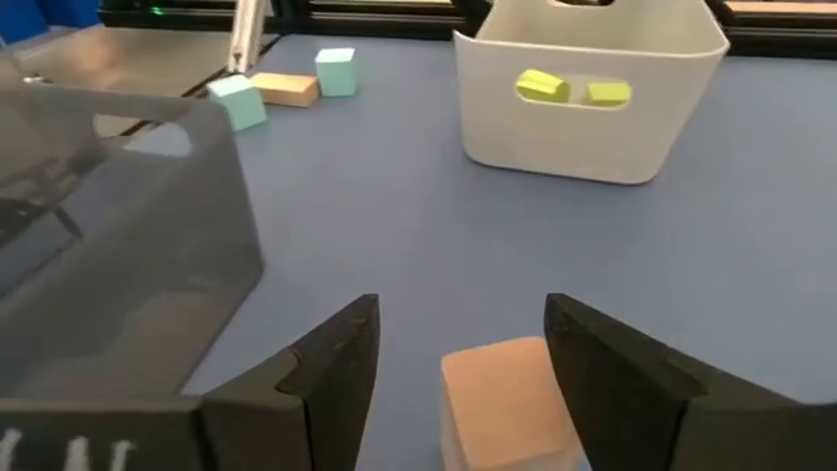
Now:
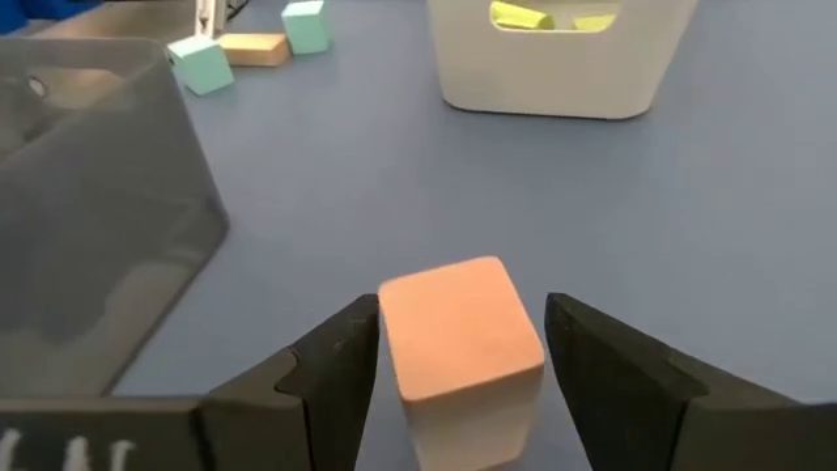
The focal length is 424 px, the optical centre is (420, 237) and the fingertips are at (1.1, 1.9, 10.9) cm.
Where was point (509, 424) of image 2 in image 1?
out of view
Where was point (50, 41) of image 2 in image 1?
[114, 90]
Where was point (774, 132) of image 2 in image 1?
[773, 204]
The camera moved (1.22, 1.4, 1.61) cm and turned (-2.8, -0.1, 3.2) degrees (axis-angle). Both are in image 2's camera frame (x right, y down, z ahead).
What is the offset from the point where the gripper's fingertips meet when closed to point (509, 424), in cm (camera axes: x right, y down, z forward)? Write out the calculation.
Match in image 1: out of view, so can't triangulate
Estimated depth ≈ 10.2 cm
Right of the camera = (x − centre x) × depth ÷ focal length = (509 − 420) × 10.2 ÷ 424 = 2.1 cm
Down from the camera = (y − centre y) × depth ÷ focal length = (424 − 237) × 10.2 ÷ 424 = 4.5 cm
From the fingertips = (right, down, depth) − fingertips = (2.1, 4.5, 10.2) − (1.1, 1.9, 10.9) = (1.0, 2.6, -0.7) cm
Is that point where the fingertips would close? no
